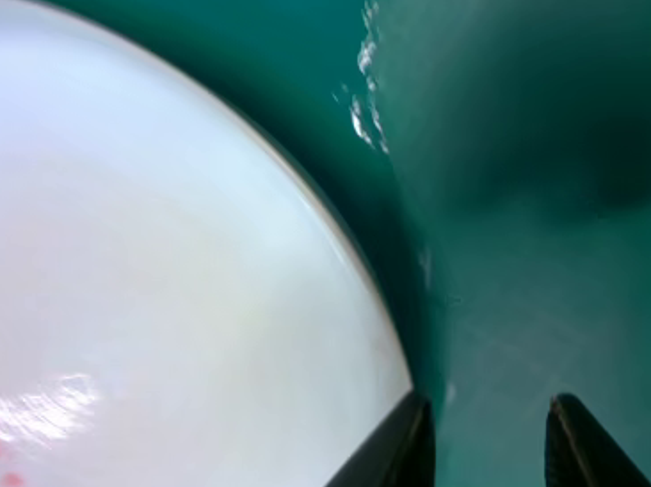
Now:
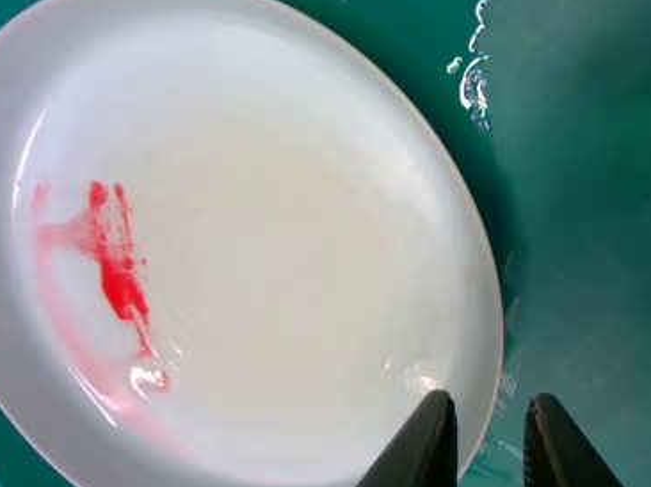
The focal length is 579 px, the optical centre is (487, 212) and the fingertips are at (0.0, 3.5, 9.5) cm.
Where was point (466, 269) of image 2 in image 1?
[374, 340]
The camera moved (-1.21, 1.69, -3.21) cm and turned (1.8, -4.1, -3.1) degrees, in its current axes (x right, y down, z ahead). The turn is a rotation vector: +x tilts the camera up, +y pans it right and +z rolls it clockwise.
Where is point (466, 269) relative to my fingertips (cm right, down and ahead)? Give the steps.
In image 1: (374, 340)
Lens distortion: small
Corrected for the turn = (374, 340) rotated by (-1.8, 4.1, 3.1) degrees = (409, 352)
Shift in y = 352 - 269 = 83 px
Pixels from centre = 352 - 212 = 140 px
Depth = (focal length × move down - pixels from centre × move ahead) / shift = (579 × 1.69 - 140 × (-3.21)) / 83 = (978.51 - (-449.4)) / 83 = 1427.91 / 83 = 17.2 cm
Right of the camera = (x - centre x) × depth / focal length = (466 - 487) × 17.2 / 579 = -0.6 cm
Down from the camera = (y - centre y) × depth / focal length = (269 - 212) × 17.2 / 579 = 1.7 cm
From the fingertips = (right, down, depth) - fingertips = (-0.6, 1.7, 17.2) - (0.0, 3.5, 9.5) = (-0.6, -1.8, 7.7) cm
If I closed now, would that point be between the fingertips? no
